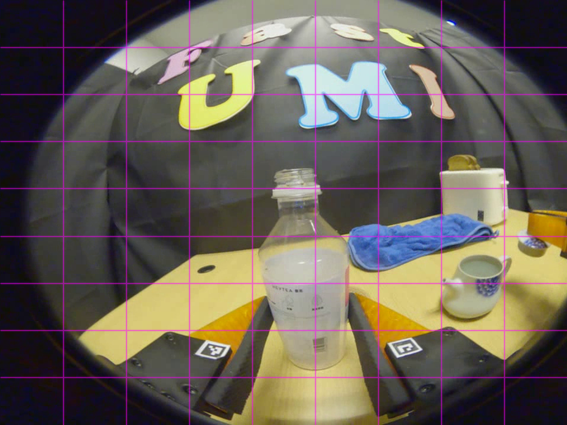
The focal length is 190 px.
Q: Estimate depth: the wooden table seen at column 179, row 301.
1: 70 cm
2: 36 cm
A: 2
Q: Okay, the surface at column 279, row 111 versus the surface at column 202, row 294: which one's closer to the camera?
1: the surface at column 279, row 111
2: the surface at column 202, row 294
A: 2
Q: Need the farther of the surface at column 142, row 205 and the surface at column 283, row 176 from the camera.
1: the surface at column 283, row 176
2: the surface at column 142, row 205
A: 2
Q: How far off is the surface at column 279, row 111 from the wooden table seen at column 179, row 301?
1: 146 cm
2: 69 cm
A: 2
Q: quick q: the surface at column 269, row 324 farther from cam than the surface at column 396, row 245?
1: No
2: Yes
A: 1
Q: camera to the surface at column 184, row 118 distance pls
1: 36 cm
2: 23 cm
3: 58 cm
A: 3
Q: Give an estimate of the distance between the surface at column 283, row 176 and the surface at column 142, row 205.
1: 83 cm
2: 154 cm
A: 1
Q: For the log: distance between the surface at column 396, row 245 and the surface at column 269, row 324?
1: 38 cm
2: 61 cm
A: 1
